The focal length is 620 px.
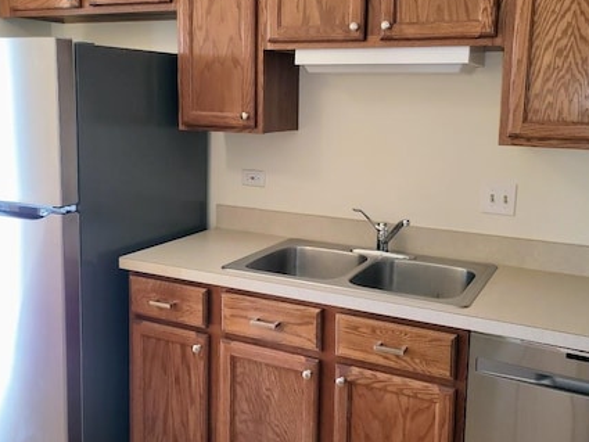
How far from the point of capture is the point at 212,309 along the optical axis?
7.06ft

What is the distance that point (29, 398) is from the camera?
7.30 feet

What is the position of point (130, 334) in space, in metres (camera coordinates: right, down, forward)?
(-0.60, 0.42, 2.32)

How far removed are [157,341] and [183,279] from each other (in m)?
0.28

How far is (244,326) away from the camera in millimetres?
2089

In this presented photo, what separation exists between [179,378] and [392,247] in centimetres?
94

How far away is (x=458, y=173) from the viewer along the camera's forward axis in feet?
7.51

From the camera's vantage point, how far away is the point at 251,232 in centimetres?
273

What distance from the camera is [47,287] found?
211 centimetres

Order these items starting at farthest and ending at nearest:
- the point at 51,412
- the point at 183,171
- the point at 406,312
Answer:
the point at 183,171 > the point at 51,412 > the point at 406,312

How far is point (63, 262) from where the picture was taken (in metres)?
2.08

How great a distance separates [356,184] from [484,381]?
3.21 feet

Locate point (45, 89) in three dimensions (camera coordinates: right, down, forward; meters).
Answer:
(-0.80, -0.42, 1.96)

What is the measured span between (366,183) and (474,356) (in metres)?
0.91

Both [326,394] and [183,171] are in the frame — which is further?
[183,171]

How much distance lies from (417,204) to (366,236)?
0.25 meters

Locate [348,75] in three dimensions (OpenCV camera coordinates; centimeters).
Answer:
(21, -58, 241)

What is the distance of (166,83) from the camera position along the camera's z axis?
2.43 meters

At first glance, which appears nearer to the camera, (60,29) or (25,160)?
(25,160)

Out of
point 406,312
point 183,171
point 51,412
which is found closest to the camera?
point 406,312

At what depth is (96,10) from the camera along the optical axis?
2.55 m

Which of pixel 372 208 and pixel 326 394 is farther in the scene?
pixel 372 208

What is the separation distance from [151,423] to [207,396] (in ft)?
0.95
